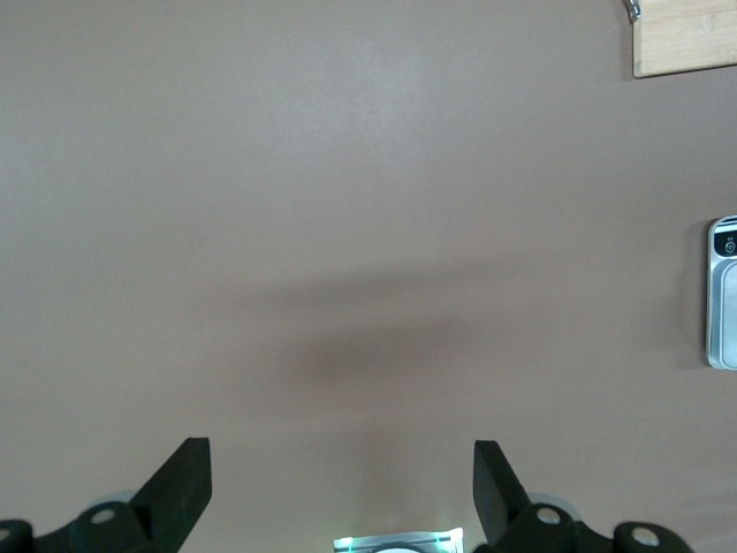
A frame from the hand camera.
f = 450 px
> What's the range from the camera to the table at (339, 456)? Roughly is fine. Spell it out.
Sixty-three centimetres.
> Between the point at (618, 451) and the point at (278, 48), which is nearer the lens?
The point at (278, 48).
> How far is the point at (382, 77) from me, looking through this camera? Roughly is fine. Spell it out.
Fifty-one centimetres.
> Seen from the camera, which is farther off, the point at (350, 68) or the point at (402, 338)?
The point at (402, 338).
